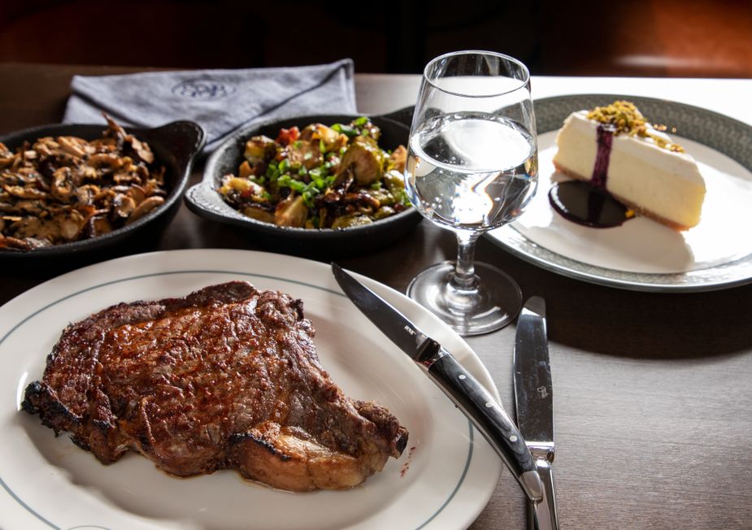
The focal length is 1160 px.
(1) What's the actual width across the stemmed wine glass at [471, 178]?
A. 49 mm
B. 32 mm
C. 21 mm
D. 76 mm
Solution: D
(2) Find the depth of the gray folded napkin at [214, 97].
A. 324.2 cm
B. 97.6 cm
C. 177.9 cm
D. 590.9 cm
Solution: B
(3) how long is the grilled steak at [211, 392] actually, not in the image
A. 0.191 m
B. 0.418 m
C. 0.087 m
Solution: A
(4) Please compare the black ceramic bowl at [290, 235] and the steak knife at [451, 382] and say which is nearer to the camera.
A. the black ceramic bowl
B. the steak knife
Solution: B
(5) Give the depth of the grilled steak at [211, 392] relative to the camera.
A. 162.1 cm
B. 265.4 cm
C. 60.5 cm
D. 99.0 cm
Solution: C
